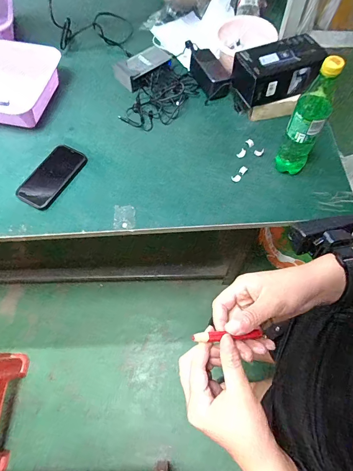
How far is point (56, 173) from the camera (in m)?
0.675
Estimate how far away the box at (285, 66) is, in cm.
70.4
